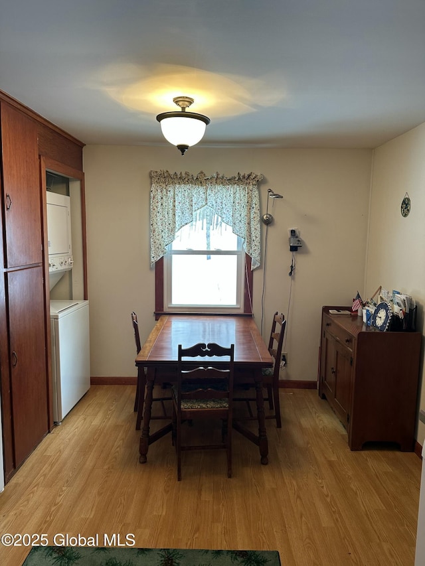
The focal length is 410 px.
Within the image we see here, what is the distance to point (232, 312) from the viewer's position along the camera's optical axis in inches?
168

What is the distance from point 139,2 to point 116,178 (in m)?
2.71

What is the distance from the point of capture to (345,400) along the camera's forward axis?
326cm

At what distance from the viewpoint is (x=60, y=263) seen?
374cm

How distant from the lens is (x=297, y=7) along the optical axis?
1507mm

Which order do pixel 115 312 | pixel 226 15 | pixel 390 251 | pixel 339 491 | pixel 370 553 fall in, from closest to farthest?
pixel 226 15
pixel 370 553
pixel 339 491
pixel 390 251
pixel 115 312

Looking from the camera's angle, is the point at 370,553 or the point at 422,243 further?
the point at 422,243

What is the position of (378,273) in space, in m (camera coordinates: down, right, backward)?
(-0.09, 1.56, -3.81)

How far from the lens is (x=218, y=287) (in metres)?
4.31

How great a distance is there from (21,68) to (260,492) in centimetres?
280

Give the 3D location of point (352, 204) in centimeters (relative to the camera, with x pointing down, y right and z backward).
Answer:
(-80, 141, -410)

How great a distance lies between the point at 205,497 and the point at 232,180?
9.29 ft

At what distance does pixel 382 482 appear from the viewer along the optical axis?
8.79 feet

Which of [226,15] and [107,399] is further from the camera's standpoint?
[107,399]

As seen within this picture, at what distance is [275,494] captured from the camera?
2.54m

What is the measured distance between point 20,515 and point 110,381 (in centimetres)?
202

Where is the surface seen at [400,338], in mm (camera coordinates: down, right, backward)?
(409, 1376, -2977)

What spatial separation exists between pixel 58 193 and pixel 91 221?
42 cm

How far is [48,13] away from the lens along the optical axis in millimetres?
1572

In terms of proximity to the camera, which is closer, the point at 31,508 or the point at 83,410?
the point at 31,508

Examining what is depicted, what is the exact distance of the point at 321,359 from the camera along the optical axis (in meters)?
4.07

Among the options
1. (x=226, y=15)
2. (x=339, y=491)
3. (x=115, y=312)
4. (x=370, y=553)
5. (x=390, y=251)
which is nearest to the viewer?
(x=226, y=15)

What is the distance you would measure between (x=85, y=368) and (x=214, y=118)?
104 inches
